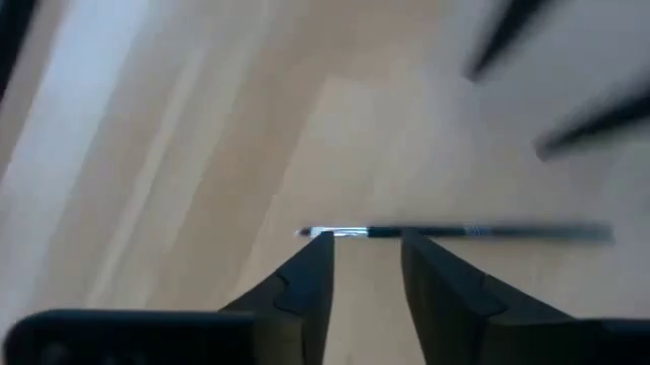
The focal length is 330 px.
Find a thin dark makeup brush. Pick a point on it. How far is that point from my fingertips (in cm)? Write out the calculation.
Where the fingertips would meet: at (358, 243), depth ≈ 11.0 cm
Thin dark makeup brush: at (488, 233), depth ≈ 15.6 cm
Ahead = object depth - fingertip depth = 15.6 - 11.0 = 4.6 cm
Right of the fingertips ≈ 6.6 cm
Down from the fingertips ≈ 0.4 cm
Straight-line distance = sqrt(ahead^2 + right^2 + down^2) = sqrt(4.6^2 + 6.6^2 + 0.4^2) = 8.1 cm
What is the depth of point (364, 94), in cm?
17.6
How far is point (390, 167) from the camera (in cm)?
17.0
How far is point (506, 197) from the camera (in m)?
0.156
